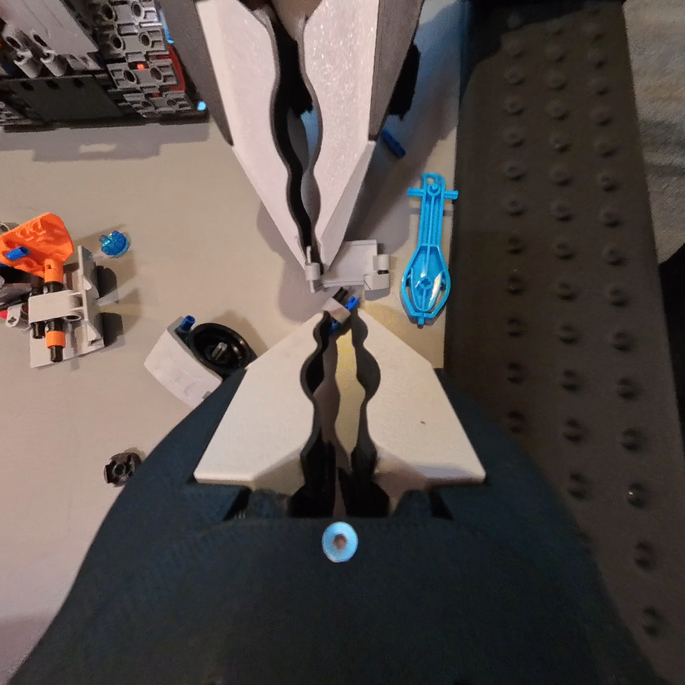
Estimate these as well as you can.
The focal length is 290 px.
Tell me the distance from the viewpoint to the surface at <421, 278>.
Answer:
~15.6 centimeters
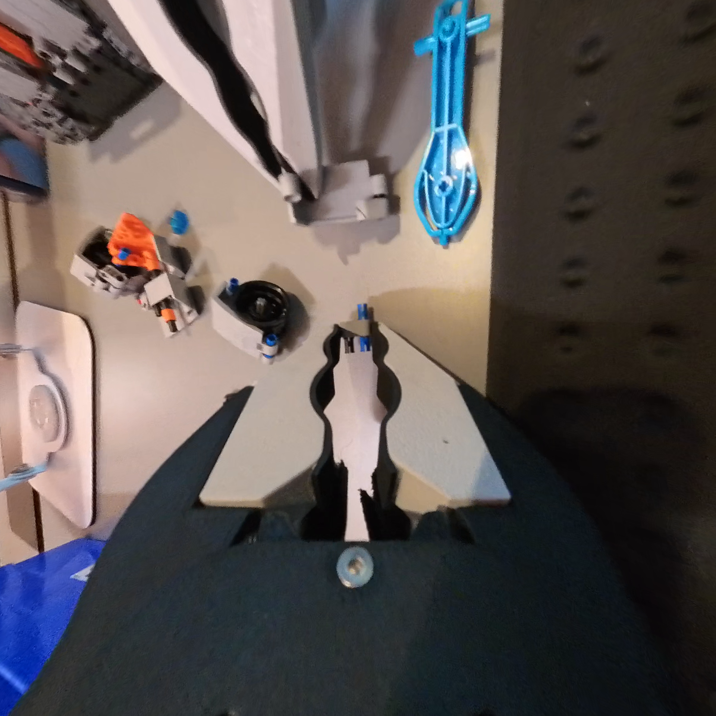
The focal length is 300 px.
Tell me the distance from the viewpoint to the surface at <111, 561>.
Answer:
~5.4 centimeters
